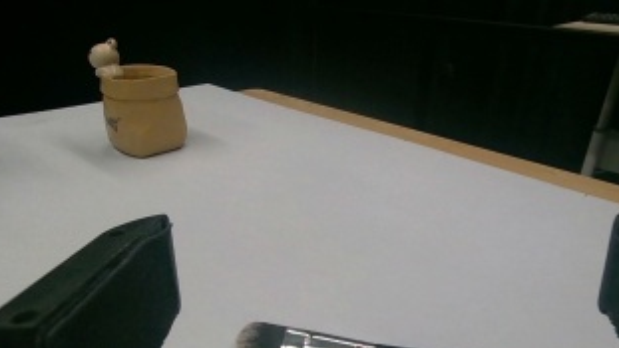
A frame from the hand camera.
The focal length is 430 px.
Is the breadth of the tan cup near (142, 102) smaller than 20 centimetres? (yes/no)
yes
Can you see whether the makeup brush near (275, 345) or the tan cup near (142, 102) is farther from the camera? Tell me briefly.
The tan cup is further.
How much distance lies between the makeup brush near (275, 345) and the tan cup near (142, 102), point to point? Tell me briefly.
31 centimetres
